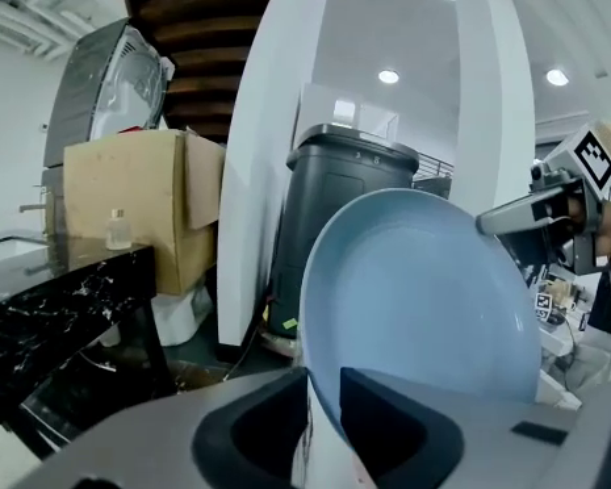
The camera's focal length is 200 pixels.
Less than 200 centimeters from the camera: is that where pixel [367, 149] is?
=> yes
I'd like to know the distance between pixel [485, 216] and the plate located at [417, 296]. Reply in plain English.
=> Estimated: 12.8 centimeters.
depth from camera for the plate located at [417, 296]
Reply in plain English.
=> Its depth is about 14.9 centimeters.
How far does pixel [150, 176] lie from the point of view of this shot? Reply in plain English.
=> About 45.3 centimeters.
